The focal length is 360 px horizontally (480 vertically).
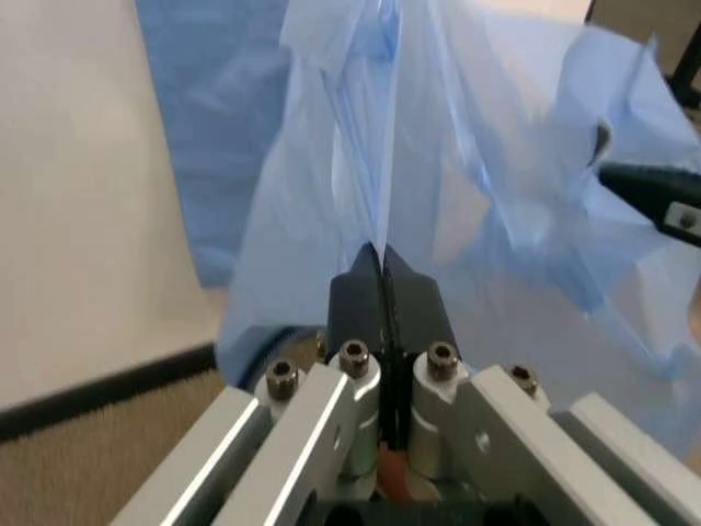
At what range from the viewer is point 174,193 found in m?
0.458

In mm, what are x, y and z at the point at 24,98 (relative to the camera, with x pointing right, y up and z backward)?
(-320, 124, -349)

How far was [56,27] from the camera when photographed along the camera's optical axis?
0.334 meters

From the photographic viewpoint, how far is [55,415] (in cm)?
54.7

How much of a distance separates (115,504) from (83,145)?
371mm

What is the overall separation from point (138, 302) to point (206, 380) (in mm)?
165

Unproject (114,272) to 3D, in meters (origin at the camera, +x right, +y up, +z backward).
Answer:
(-0.315, -0.007, -0.476)

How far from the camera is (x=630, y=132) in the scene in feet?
0.624

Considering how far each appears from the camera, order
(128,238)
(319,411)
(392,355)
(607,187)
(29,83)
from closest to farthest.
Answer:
(319,411), (392,355), (607,187), (29,83), (128,238)

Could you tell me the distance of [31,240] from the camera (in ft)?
1.361

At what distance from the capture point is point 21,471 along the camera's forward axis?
0.514 metres

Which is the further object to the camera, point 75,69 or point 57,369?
point 57,369

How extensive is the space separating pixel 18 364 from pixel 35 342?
0.125ft

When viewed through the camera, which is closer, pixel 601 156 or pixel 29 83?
pixel 601 156

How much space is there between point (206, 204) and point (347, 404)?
43.5cm

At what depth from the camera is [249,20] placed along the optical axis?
37.6 centimetres

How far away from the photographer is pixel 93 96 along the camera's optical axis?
1.218 feet

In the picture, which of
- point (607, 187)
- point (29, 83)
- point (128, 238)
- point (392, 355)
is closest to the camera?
point (392, 355)

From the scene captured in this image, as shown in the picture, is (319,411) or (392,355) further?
(392,355)

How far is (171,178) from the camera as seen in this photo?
1.464 feet

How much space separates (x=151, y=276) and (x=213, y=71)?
24.2cm

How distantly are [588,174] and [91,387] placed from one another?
26.21 inches

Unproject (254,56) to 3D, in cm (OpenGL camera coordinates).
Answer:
(-10.3, 17.2, -39.1)
